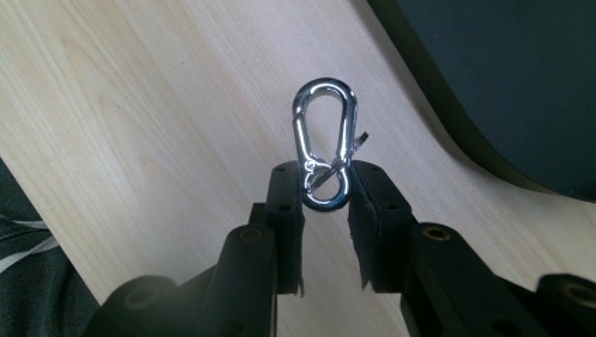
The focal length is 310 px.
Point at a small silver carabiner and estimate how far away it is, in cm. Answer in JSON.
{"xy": [316, 172], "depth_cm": 10.2}
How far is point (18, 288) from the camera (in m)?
0.241
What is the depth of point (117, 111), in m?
0.172
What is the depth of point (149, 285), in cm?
6.0
